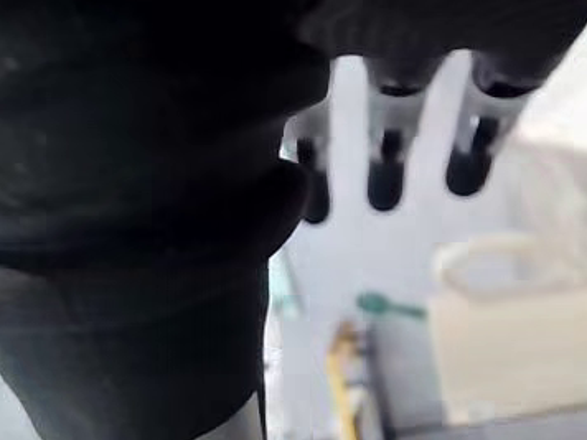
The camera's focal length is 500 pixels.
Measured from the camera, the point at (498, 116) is 12cm away.
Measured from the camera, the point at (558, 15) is 7cm away.
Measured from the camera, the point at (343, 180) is 62cm away.
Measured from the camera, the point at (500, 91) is 11cm away.
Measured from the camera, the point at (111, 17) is 4cm away.
